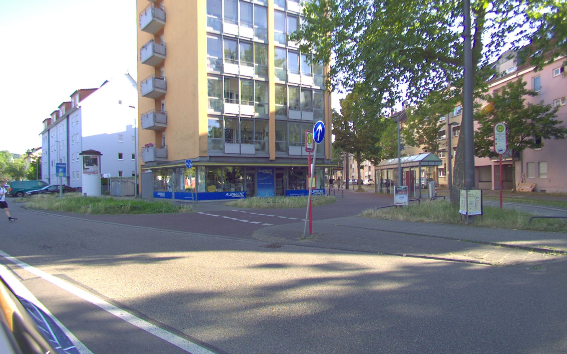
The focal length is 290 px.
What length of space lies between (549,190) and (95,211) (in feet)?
121

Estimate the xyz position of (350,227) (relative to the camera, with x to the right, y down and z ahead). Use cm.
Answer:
(247, 174, 1015)

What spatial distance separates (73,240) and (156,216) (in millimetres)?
5934

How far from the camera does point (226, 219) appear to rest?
12.7 meters

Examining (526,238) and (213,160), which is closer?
(526,238)

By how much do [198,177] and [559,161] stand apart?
104 feet

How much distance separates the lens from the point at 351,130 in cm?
3121

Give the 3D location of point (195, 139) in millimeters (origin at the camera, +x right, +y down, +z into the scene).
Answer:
(-5959, -2490, 20888)

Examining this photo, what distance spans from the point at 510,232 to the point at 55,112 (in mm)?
69613

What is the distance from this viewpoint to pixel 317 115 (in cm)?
2445

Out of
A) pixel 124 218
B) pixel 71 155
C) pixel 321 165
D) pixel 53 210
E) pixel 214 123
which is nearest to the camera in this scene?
pixel 124 218

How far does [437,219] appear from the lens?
11022 mm

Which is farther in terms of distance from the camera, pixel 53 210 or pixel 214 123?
pixel 214 123

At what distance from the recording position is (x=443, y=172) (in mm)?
44433

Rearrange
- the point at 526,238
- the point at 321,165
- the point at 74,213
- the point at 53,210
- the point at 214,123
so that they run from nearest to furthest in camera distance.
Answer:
1. the point at 526,238
2. the point at 74,213
3. the point at 53,210
4. the point at 214,123
5. the point at 321,165

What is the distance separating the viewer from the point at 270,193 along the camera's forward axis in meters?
23.5

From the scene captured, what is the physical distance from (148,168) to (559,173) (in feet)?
118

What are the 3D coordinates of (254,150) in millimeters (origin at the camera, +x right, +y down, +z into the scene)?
(-1809, -1771, 21356)

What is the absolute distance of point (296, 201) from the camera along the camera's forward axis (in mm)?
18241

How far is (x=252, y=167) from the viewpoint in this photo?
22851mm

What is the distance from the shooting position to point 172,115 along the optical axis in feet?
76.9

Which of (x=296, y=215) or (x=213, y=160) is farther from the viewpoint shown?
(x=213, y=160)

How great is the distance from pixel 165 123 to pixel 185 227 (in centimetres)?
1588
